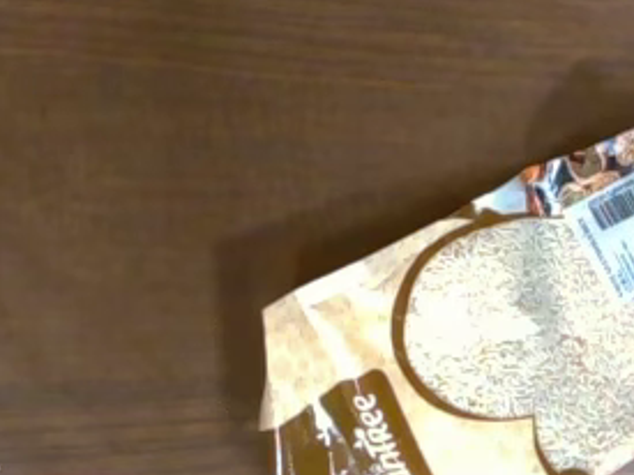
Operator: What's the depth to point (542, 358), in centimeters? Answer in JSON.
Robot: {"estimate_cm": 32.9}
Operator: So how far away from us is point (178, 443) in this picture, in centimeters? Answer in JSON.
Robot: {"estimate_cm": 33.1}
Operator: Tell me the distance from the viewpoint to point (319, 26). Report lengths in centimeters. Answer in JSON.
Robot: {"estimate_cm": 32.0}
